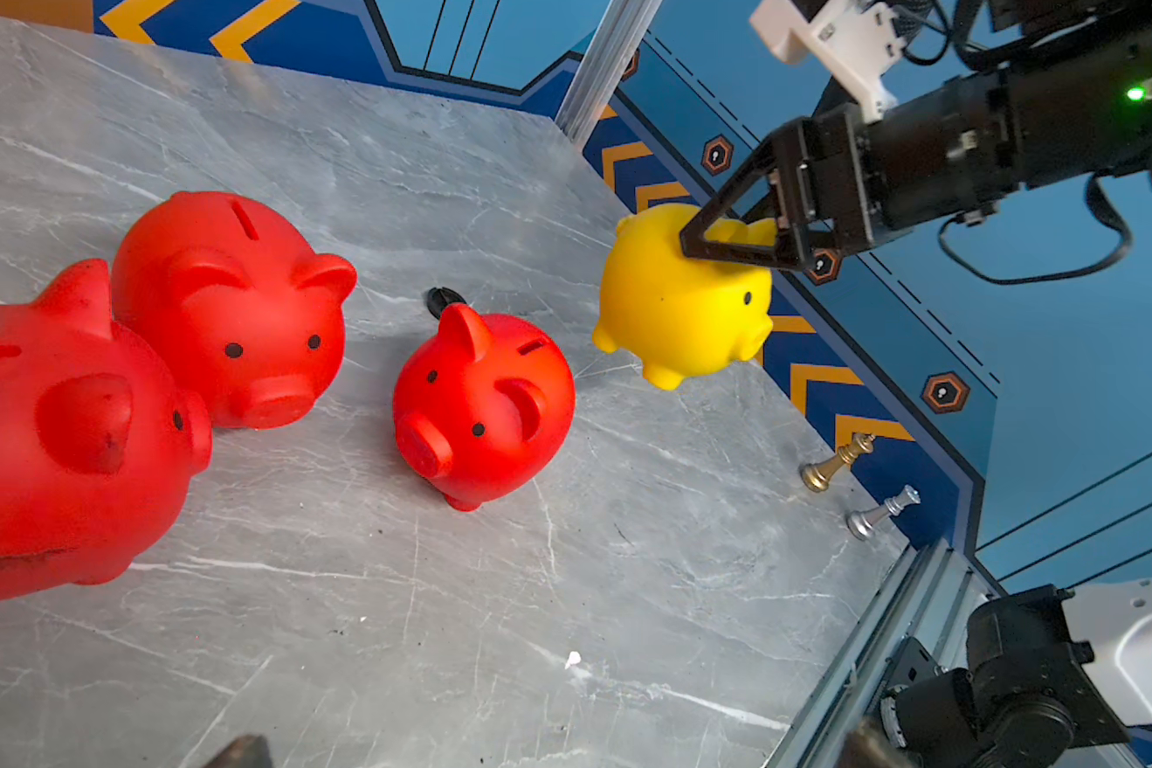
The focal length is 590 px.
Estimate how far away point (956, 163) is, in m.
0.274
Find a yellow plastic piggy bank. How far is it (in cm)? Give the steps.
Pixel: (686, 313)
Endpoints: (611, 253), (757, 351)
Size in pixels = sqrt((757 - 611)^2 + (351 - 253)^2) = 176 px
True size ≈ 11.3 cm
Distance from the camera = focal length * true size / size in pixels = 590 * 11.3 / 176 = 37.9 cm
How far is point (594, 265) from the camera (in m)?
0.660
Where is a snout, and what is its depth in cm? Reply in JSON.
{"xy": [272, 400], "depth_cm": 28.8}
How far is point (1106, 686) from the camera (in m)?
0.344
